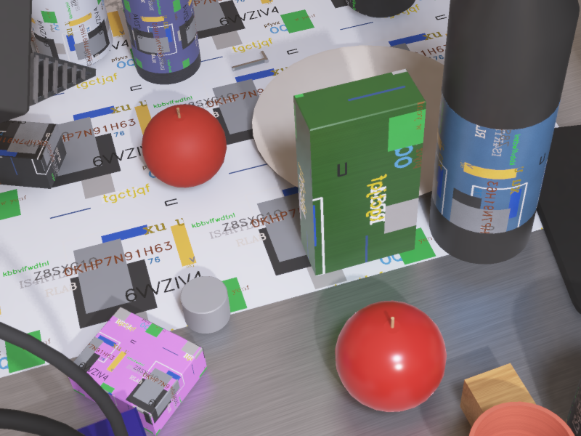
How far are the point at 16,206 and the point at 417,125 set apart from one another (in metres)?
0.39

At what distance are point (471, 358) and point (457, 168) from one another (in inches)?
5.82

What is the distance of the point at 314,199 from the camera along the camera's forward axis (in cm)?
74.2

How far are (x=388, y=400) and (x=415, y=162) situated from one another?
0.605ft

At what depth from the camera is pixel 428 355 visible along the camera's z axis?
0.68m

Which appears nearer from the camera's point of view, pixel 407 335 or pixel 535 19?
pixel 535 19

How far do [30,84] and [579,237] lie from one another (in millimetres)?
469

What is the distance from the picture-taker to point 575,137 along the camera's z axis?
2.935ft

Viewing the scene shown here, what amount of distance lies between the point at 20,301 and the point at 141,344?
13.6 centimetres

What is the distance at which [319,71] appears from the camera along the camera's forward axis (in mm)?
970

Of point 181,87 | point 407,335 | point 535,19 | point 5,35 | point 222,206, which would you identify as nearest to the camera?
point 5,35

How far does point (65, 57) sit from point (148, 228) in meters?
0.24

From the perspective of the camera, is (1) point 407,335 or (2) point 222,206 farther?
(2) point 222,206

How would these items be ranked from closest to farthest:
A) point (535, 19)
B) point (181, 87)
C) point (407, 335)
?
point (535, 19)
point (407, 335)
point (181, 87)

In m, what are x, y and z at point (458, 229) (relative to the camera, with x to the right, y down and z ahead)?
(0.138, 0.010, 0.794)

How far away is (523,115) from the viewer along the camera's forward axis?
688mm

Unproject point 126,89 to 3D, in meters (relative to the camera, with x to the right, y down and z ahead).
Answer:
(-0.166, -0.131, 0.984)

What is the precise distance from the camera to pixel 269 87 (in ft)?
3.12

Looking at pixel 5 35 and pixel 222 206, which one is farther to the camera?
pixel 222 206

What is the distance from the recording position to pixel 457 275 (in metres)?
0.81

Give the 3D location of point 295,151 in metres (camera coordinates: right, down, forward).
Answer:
(0.004, -0.062, 0.900)

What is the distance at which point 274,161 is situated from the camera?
884 millimetres

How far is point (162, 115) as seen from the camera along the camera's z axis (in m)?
0.85
